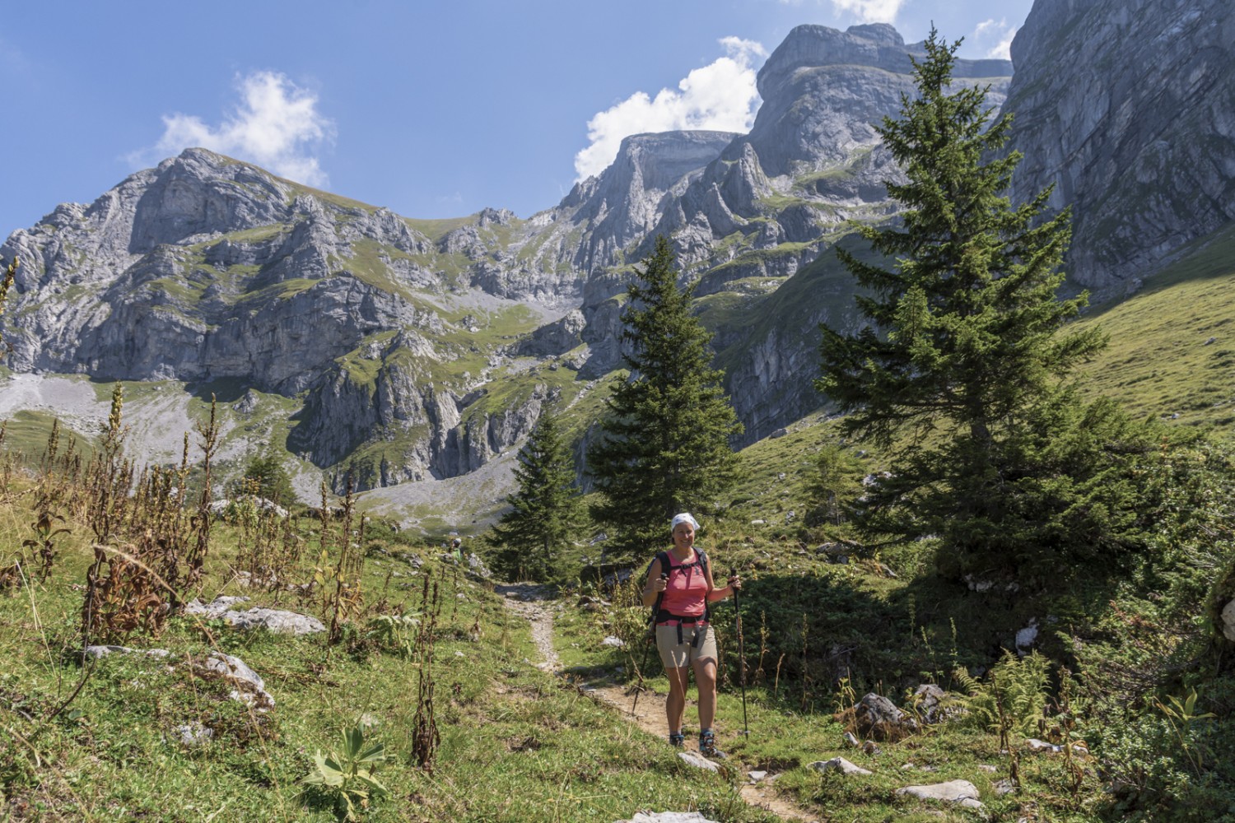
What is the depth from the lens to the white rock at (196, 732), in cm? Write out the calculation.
Edges: (178, 736), (213, 730)
Actual size across the line of sight ≈ 27.7 cm
Size in pixels = √((213 − 178)² + (736 − 730)²) = 36 px
Focal length ≈ 570 px
Depth = focal length × actual size / size in pixels = 570 × 27.7 / 36 = 438.6 cm
